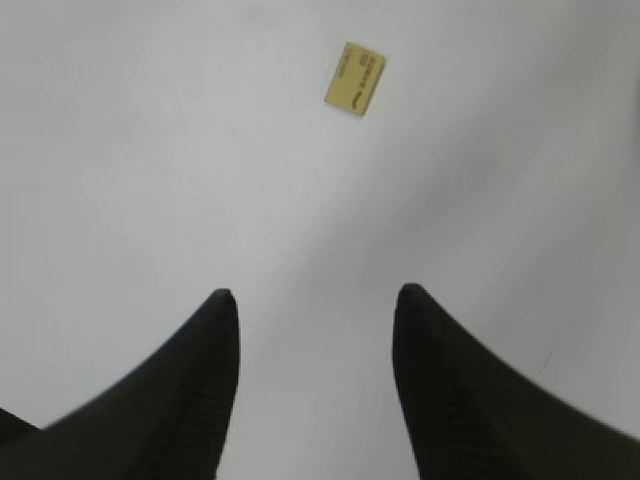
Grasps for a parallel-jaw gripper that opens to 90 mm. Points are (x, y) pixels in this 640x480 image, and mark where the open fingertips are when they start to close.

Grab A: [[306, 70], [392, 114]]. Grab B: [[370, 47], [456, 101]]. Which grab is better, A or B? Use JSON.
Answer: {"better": "A", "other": "finger_hits_object"}

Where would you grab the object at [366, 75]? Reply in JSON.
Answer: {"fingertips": [[314, 63], [396, 96]]}

